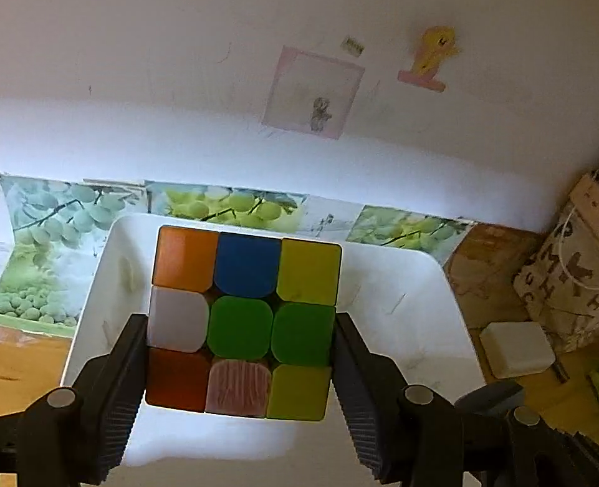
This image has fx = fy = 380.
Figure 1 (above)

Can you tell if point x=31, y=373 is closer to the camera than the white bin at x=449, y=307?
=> yes
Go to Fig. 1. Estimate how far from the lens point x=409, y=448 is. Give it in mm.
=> 68
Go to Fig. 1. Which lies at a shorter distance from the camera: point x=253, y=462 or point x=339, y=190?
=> point x=253, y=462
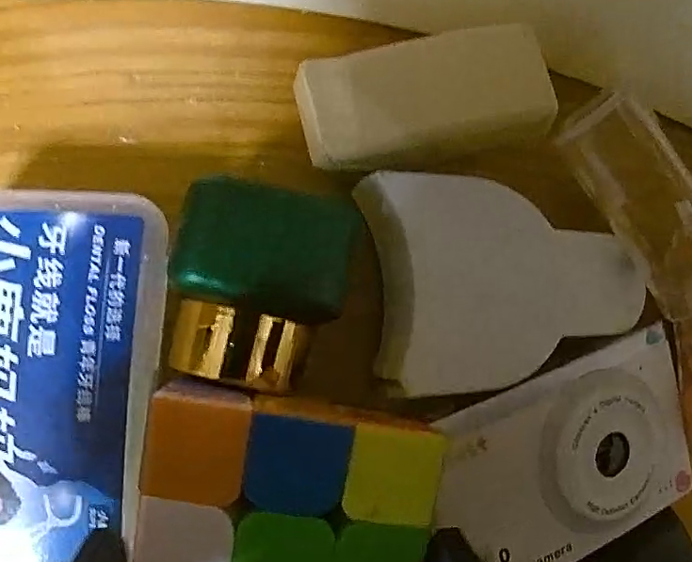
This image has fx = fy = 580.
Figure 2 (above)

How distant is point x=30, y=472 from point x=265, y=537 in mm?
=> 49
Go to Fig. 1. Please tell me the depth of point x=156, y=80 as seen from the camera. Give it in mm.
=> 261
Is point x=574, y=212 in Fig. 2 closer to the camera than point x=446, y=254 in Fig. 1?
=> yes
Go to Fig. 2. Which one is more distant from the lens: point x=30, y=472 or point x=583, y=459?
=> point x=583, y=459
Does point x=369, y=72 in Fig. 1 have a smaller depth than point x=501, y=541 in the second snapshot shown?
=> no
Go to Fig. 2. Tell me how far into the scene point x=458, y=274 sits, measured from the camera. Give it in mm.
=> 130
